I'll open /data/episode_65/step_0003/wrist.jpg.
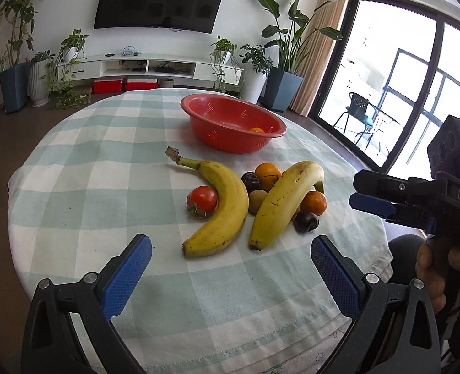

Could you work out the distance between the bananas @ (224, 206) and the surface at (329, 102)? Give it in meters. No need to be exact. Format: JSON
{"estimate_m": 3.1}
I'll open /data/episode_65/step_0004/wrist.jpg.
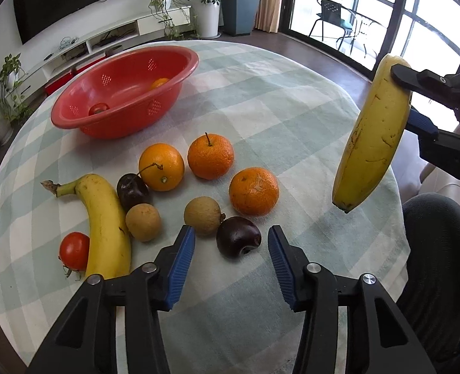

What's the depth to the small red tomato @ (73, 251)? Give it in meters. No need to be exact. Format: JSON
{"estimate_m": 0.1}
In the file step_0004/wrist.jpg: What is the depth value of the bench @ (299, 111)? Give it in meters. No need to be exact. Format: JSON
{"estimate_m": 0.2}
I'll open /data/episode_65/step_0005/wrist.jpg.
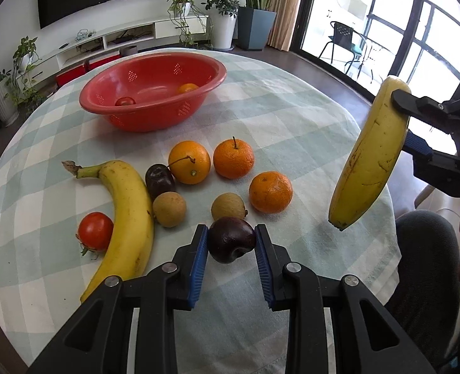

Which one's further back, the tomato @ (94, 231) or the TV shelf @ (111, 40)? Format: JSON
{"estimate": "TV shelf"}
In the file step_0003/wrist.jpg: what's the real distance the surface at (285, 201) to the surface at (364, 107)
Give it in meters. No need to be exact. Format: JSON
{"estimate_m": 2.8}
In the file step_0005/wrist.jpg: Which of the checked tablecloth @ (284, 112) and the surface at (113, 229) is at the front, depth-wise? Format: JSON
{"estimate": "surface at (113, 229)"}
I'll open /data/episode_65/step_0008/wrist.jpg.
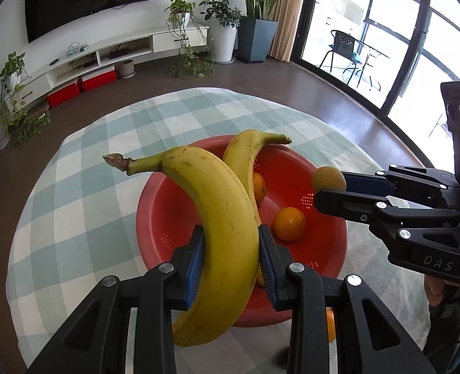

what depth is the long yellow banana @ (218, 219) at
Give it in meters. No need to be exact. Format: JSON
{"estimate_m": 0.1}
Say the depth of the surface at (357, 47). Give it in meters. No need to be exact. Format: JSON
{"estimate_m": 1.6}
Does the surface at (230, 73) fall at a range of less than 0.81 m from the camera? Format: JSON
{"estimate": false}
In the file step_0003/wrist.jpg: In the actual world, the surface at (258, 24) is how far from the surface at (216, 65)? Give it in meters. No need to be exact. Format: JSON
{"estimate_m": 0.9}
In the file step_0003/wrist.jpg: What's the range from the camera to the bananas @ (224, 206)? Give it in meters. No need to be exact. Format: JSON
{"estimate_m": 0.2}
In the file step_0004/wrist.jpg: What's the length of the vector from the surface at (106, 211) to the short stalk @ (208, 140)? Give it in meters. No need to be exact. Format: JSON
{"estimate_m": 0.1}
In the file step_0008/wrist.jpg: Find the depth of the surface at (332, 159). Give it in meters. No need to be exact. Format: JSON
{"estimate_m": 0.3}
